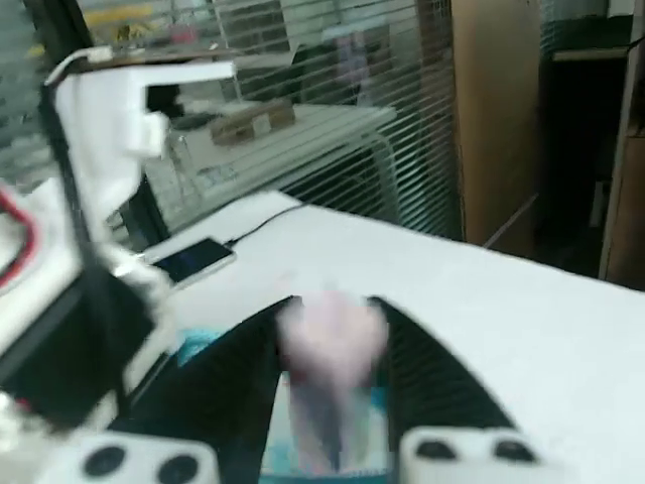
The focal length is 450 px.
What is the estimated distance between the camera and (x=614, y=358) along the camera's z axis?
1.066 feet

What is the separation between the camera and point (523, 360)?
1.101 ft

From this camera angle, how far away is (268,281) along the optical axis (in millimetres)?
462

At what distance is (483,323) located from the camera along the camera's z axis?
37.3 centimetres

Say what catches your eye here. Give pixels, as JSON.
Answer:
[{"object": "small pink block", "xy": [328, 348]}]

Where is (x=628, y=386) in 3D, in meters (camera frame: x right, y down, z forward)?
(0.198, 0.097, 0.304)

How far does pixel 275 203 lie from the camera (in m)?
0.61

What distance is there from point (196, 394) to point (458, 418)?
0.05 meters

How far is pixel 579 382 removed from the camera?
12.31 inches

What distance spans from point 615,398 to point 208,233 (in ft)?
1.48

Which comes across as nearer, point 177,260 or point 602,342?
point 602,342

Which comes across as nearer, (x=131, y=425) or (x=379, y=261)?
(x=131, y=425)

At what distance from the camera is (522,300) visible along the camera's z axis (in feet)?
1.27

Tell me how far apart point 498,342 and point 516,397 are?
0.05 m

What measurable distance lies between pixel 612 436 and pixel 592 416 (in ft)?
0.05

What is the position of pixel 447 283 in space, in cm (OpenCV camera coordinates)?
(10.7, 3.8, 42.0)

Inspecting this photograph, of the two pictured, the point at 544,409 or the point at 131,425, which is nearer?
the point at 131,425

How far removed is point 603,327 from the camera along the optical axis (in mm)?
350
